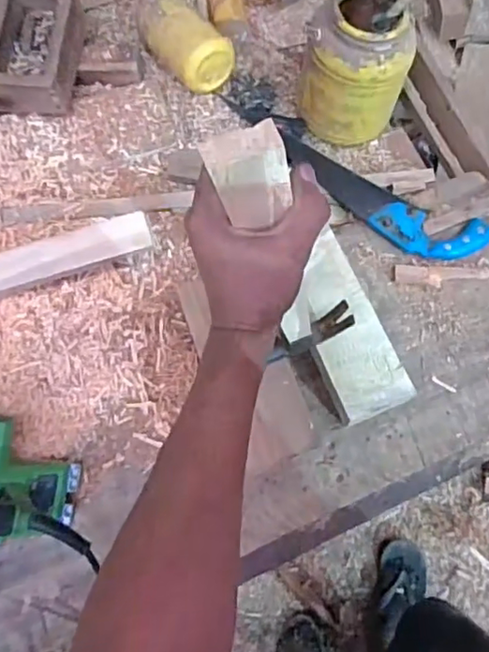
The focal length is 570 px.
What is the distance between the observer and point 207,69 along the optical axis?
32.85 inches

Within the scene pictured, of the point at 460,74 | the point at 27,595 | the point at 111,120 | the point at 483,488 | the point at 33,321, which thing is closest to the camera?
the point at 27,595

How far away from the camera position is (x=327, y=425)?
76.1 centimetres

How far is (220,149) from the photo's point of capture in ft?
1.001

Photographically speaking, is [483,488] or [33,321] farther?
[483,488]

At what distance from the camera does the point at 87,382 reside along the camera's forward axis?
77.0 cm

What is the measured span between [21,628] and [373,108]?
0.784 meters

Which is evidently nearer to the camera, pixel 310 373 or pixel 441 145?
pixel 310 373

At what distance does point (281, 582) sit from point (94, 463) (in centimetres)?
80.8

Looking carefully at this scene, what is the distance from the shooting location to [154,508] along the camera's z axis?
1.235ft

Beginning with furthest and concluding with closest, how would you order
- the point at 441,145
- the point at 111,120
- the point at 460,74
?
the point at 460,74, the point at 441,145, the point at 111,120

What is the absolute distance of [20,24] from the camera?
0.817 meters

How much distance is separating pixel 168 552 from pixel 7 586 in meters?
0.459

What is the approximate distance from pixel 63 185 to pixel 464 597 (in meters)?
1.245

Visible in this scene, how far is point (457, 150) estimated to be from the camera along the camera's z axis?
37.21 inches

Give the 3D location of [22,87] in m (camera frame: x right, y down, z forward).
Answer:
(-0.302, -0.327, 0.773)

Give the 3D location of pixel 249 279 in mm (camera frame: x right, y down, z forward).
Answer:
(4, -32, 380)

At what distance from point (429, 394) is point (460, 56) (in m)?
0.765

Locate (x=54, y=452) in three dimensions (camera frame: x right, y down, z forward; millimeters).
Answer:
(-231, 152, 746)

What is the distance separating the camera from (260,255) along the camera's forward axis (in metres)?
0.372

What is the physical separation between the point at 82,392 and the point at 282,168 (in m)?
0.530

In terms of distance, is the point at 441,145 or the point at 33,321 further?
the point at 441,145

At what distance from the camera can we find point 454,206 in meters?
0.838
